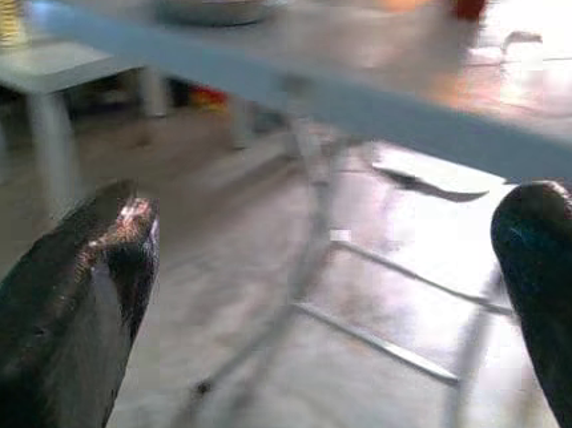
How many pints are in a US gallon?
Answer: There are 8 US pints in a US gallon.
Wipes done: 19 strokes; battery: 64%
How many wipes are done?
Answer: 19 strokes
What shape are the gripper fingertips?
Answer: Rounded
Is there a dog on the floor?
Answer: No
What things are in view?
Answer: Table, metal frame, white stool or table, round dish, dark gripper fingers
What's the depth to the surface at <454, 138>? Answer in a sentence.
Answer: Looking through the camera, the surface at <454, 138> is about 393 mm away.
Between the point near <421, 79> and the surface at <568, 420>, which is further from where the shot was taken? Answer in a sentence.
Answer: In this photo, of the surface at <568, 420> and the point near <421, 79>, the more distant one is the point near <421, 79>.
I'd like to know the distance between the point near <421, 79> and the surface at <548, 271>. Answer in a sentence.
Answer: The real-world distance between the point near <421, 79> and the surface at <548, 271> is approximately 381 mm.
